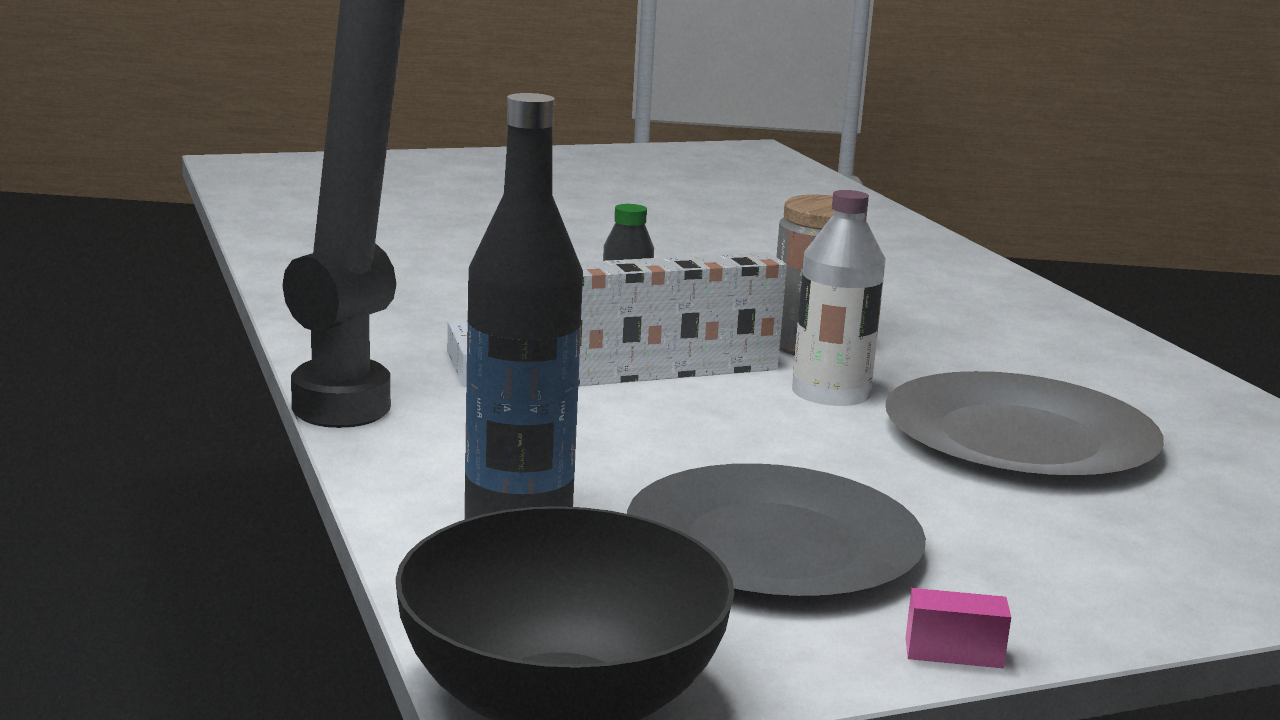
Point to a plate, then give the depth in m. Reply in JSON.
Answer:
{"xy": [1024, 423], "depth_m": 1.339}

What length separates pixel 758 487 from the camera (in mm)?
1174

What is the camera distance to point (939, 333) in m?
1.56

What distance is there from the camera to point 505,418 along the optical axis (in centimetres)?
105.1

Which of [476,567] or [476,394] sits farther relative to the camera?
[476,394]

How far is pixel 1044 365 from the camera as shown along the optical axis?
1.49 m

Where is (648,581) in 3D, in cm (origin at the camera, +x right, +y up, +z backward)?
(0.5, -13.4, -96.3)

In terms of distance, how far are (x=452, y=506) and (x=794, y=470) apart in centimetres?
25.7

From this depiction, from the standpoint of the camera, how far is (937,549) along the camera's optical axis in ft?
3.65

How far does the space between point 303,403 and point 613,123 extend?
9.642 ft

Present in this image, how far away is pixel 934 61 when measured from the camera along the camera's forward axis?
402.1cm

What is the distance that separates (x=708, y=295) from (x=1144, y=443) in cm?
38.4

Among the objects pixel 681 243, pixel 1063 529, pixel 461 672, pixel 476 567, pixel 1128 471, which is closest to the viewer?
pixel 461 672

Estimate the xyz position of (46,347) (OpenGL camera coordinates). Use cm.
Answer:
(-118.6, 2.5, -317.3)

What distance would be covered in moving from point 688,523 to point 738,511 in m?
0.04

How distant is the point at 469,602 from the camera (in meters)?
0.95

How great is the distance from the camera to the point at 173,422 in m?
2.85
